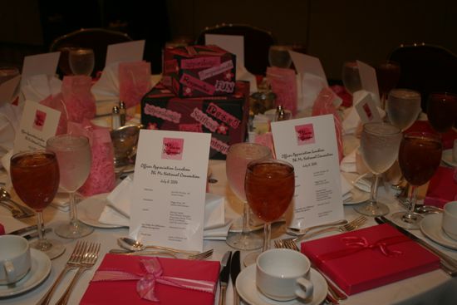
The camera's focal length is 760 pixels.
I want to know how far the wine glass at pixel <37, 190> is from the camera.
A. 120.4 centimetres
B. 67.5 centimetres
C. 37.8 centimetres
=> A. 120.4 centimetres
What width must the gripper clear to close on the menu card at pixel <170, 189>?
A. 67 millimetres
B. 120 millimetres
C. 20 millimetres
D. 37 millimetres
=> B. 120 millimetres
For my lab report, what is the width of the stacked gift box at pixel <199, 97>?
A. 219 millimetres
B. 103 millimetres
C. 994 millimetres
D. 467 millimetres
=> A. 219 millimetres
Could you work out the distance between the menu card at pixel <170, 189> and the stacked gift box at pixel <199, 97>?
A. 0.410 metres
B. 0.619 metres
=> A. 0.410 metres
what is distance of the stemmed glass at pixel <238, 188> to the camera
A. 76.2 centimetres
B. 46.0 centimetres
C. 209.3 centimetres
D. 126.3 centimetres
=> D. 126.3 centimetres
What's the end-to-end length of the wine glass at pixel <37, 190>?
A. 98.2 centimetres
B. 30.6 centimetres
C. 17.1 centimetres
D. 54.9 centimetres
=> C. 17.1 centimetres
